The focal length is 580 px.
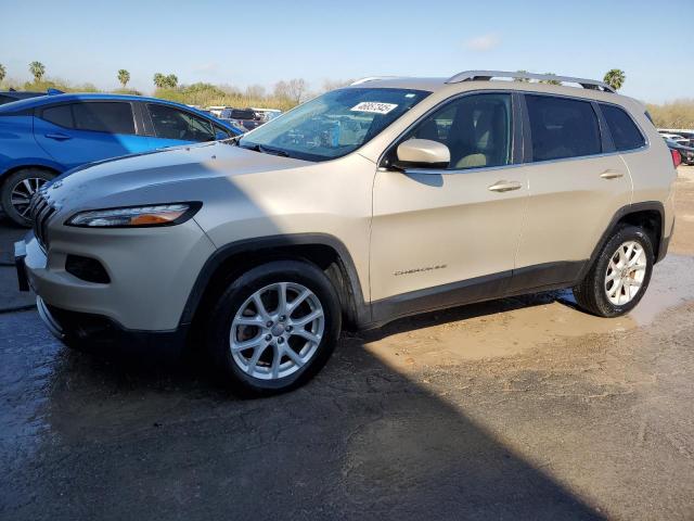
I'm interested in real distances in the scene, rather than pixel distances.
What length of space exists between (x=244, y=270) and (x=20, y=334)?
1.95 metres

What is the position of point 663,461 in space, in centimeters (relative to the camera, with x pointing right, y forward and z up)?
(155, 284, -99)

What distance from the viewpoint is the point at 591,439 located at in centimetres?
301

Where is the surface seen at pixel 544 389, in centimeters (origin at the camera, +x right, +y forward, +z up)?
(121, 354, -79)

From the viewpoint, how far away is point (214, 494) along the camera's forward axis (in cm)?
244

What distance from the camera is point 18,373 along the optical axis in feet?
11.1

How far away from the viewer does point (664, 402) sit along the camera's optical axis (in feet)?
11.3

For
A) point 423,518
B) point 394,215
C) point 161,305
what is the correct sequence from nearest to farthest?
point 423,518
point 161,305
point 394,215

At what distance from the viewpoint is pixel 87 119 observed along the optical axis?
684cm

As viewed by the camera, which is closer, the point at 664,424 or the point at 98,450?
the point at 98,450

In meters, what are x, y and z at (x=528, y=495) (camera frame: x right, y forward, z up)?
(0.80, 2.53, -1.03)

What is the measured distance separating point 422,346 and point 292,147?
1644mm

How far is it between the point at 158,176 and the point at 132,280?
586mm

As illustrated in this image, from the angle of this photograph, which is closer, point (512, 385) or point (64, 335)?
point (64, 335)

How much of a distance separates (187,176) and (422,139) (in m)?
1.35

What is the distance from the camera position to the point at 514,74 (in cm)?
404

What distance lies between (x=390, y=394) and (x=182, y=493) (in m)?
1.34

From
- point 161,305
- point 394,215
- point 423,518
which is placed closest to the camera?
point 423,518

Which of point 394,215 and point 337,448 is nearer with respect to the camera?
point 337,448

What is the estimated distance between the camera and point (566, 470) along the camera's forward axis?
2725mm

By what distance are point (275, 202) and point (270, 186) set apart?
98mm

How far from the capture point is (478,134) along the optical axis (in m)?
3.85

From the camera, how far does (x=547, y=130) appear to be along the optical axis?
13.5ft
